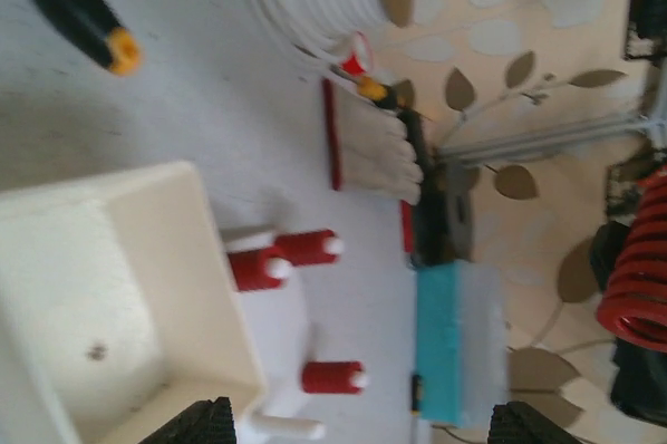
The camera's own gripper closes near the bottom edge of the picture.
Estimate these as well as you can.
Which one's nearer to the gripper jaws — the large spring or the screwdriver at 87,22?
The large spring.

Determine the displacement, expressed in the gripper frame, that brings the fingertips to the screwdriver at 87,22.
Left by 15.1 cm, up by 9.3 cm, forward by 19.3 cm.

